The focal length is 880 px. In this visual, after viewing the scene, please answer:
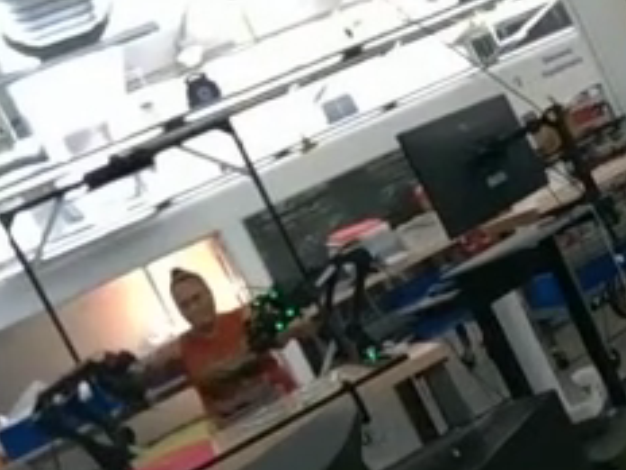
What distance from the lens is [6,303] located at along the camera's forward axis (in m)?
5.126

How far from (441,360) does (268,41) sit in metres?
2.945

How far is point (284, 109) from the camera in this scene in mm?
5053

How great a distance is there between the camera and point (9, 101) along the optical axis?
4.525 meters

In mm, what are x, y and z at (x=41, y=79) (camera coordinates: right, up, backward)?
(-1271, 736, -4519)

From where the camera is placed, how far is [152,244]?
4957 mm

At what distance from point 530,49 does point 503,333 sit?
8.047 ft

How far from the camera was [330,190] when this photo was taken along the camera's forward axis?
4.955 m

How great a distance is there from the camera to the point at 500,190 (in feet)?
10.692

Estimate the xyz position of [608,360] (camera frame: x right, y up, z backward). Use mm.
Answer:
(1206, -510, -3411)

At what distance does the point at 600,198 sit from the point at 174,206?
2546 mm

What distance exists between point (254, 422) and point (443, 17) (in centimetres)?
303.2

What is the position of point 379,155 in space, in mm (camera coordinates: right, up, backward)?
(393, 448, -5015)

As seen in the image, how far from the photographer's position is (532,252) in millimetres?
3291

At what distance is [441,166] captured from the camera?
3.106m

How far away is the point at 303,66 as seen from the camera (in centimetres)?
499.1

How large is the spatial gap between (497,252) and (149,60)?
2407 mm
